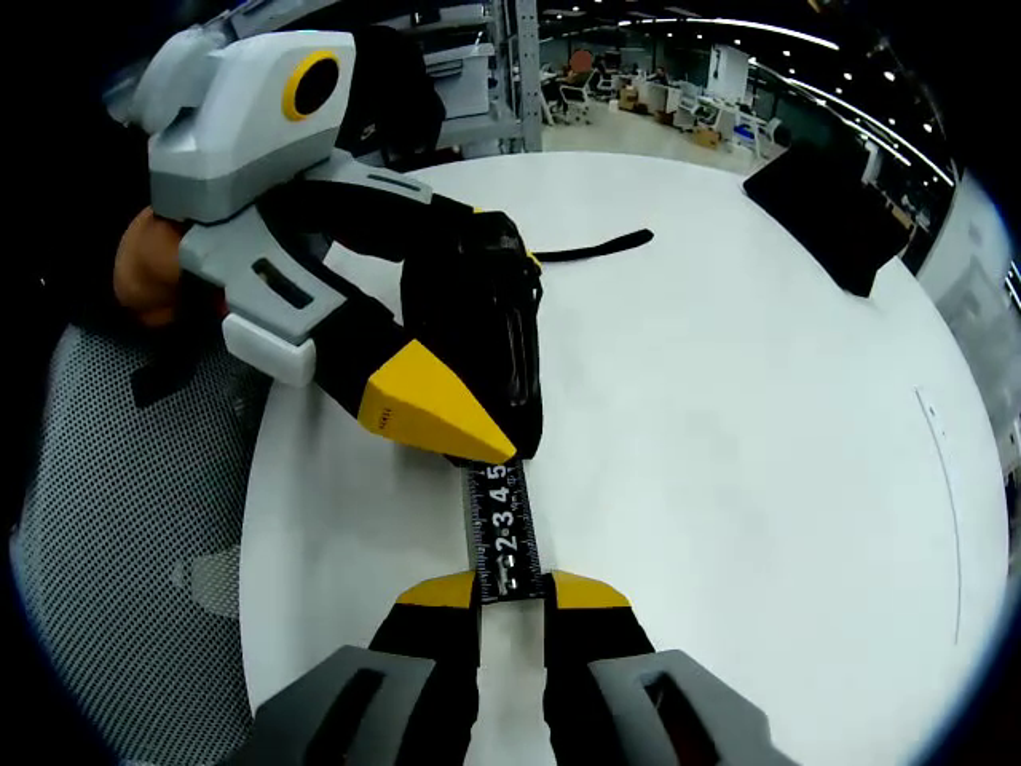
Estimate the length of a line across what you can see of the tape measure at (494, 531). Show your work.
True size: about 2.3 cm
Edge pixels: (468, 535), (533, 526)
Size in pixels = sqrt((533 - 468)^2 + (535 - 526)^2) = 66 px
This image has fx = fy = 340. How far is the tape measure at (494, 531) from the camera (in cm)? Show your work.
Distance from the camera = focal length * true size / size in pixels = 340 * 2.3 / 66 = 11.8 cm
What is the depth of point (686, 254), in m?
0.231
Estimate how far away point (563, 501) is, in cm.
14.4
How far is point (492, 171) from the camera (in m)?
0.354
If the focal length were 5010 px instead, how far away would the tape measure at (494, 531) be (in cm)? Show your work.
Distance from the camera = focal length * true size / size in pixels = 5010 * 2.3 / 66 = 174.6 cm
